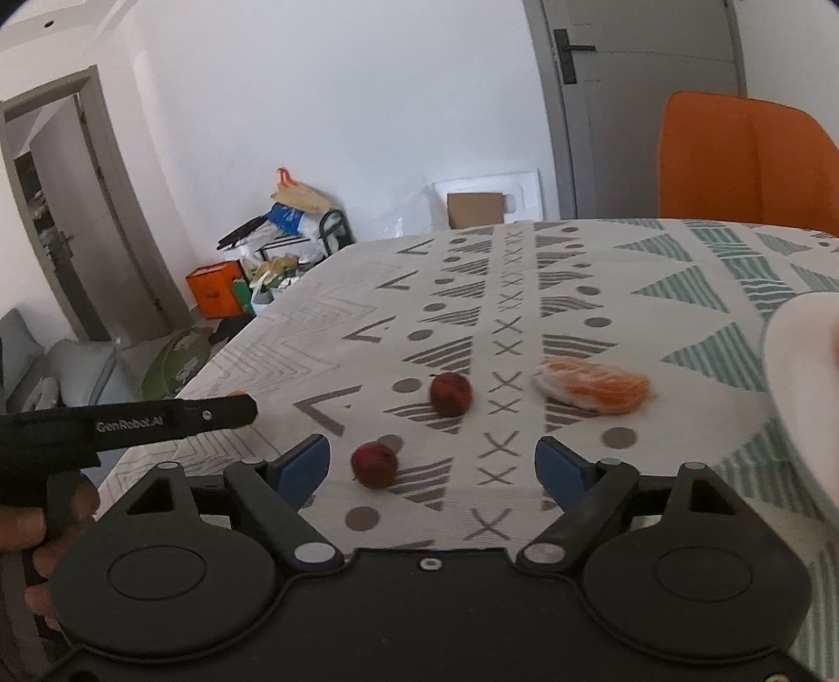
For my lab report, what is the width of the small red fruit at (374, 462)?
2.3 centimetres
